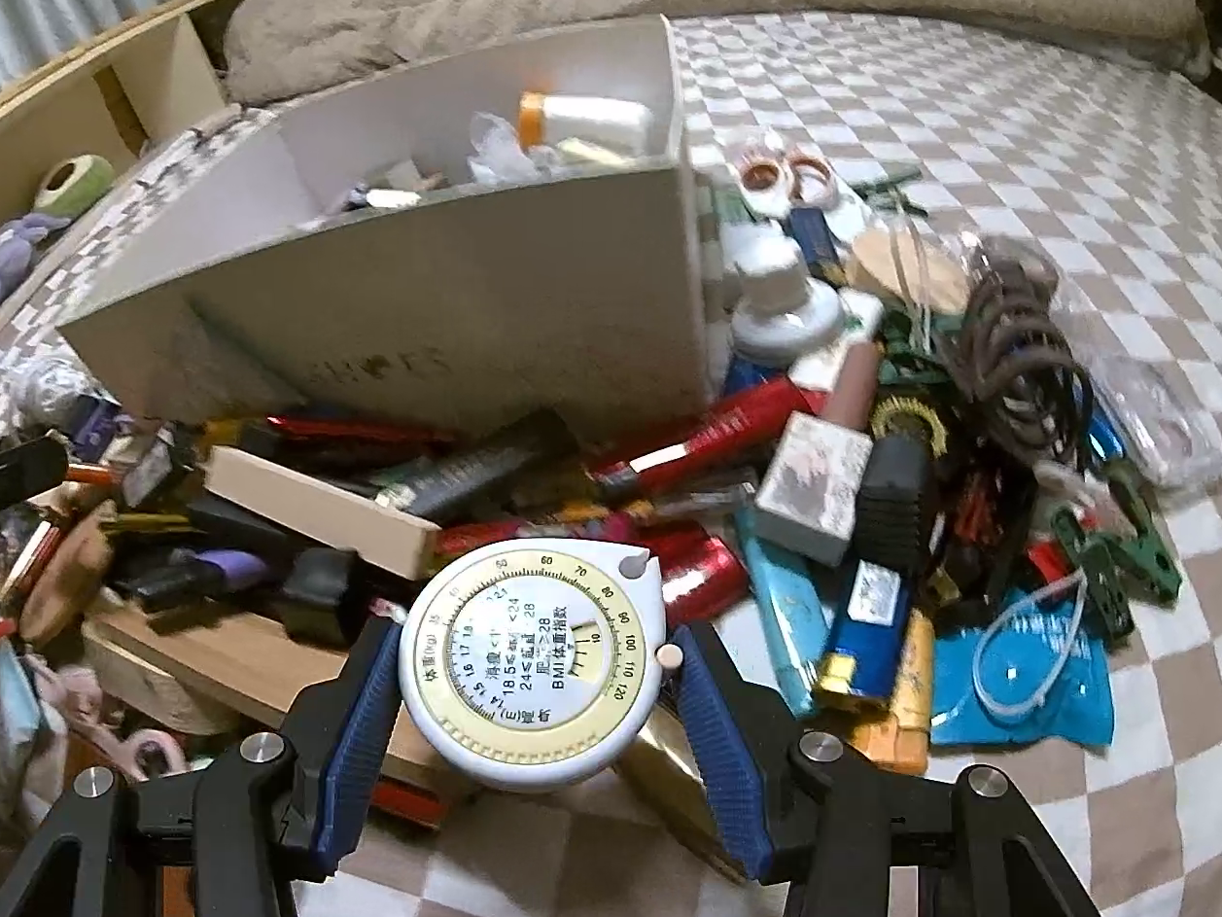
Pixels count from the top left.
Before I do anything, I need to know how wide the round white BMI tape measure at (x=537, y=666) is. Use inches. 2.0
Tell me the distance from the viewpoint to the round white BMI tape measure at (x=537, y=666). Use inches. 4.2
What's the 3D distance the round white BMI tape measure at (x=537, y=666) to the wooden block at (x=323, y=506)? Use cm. 11.6
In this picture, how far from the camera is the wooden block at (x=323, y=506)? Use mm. 192
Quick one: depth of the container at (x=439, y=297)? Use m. 0.192
